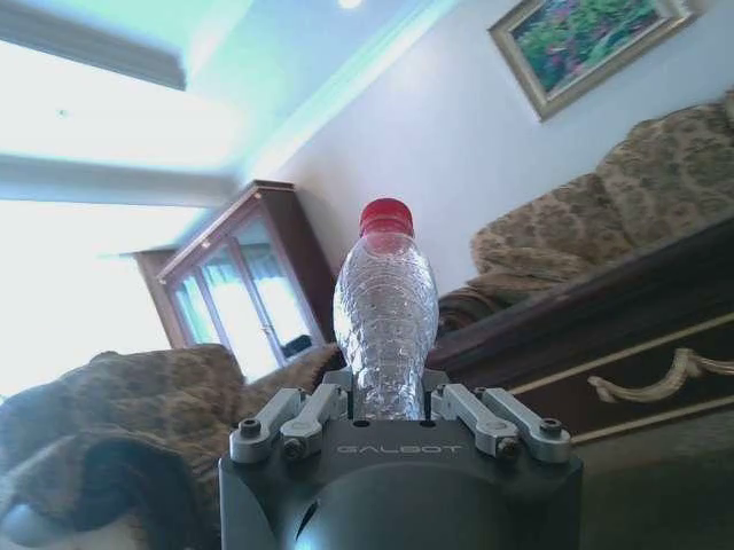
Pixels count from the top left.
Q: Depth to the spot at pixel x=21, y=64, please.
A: 2.21 m or so.
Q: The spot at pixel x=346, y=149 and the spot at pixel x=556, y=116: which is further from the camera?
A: The more distant is the spot at pixel x=346, y=149.
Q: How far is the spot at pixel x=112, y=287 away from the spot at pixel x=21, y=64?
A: That's roughly 2.14 m.
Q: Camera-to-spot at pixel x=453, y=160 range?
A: Depth: 2.91 m.
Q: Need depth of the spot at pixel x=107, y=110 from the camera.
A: 2.72 m.
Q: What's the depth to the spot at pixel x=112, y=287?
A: The depth is 3.95 m.
